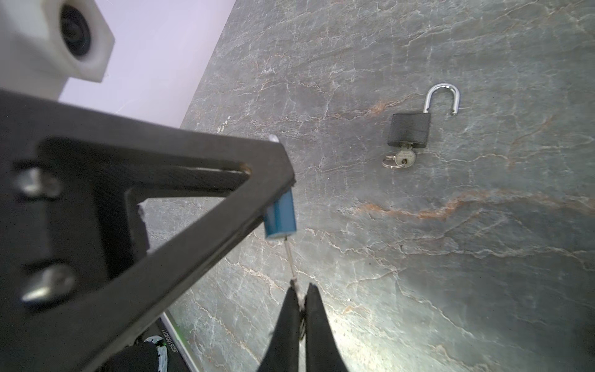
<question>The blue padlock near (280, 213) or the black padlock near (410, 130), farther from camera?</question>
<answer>The black padlock.</answer>
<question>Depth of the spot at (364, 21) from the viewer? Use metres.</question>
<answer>0.265 metres.</answer>
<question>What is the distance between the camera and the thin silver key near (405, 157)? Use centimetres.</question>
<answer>19.0 centimetres.</answer>
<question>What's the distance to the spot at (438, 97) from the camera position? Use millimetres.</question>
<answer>195 millimetres.</answer>
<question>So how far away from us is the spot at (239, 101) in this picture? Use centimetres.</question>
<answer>36.6 centimetres.</answer>
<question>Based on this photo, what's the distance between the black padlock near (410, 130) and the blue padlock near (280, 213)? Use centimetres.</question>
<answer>16.3 centimetres.</answer>
